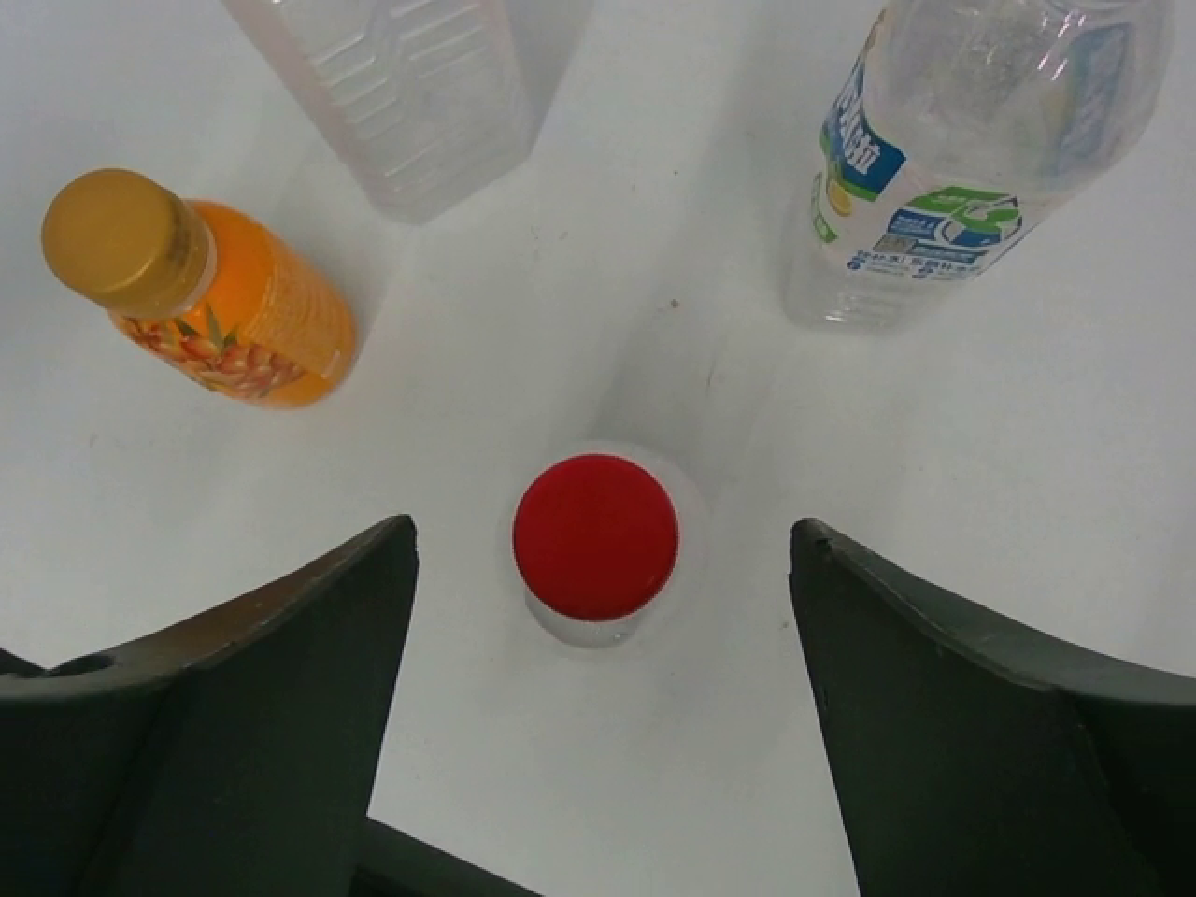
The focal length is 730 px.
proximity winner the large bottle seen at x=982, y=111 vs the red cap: red cap
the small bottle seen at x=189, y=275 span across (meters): 0.054
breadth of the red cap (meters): 0.031
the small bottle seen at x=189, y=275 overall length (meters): 0.120
